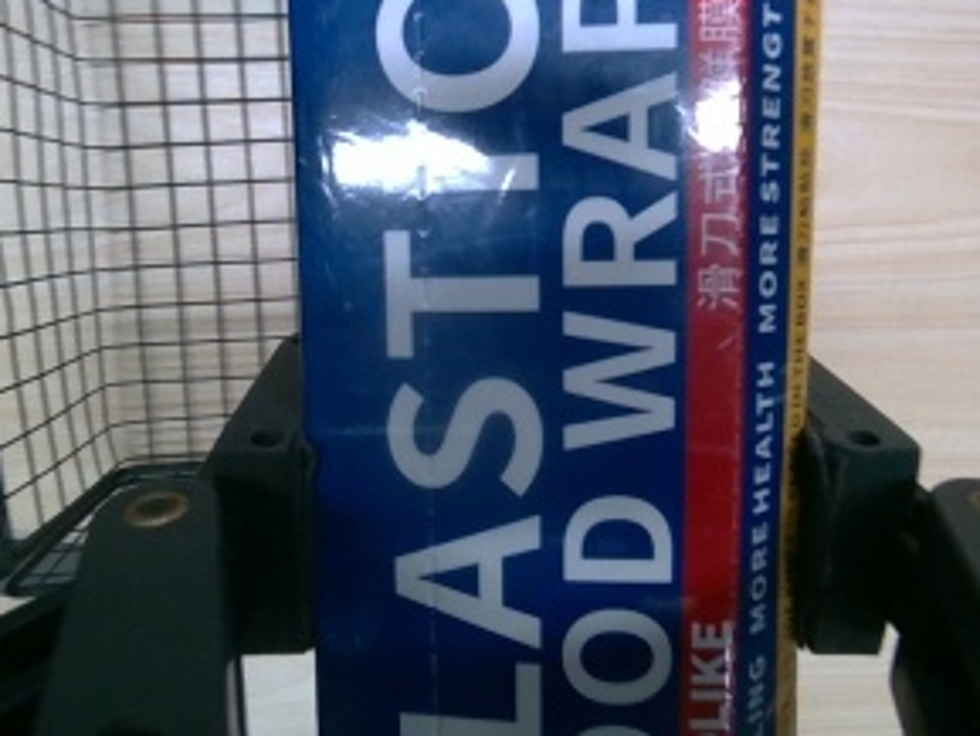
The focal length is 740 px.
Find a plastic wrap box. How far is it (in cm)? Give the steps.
Position in the image: (554, 72)
Endpoints: (303, 328), (801, 328)
Size in the image = 801 - 303 = 498 px
Physical size ≈ 4.9 cm
Depth = focal length * physical size / size in the image = 740 * 4.9 / 498 = 7.3 cm
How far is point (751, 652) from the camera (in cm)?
7.4
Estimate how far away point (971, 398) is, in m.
0.274
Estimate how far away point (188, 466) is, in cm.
25.1
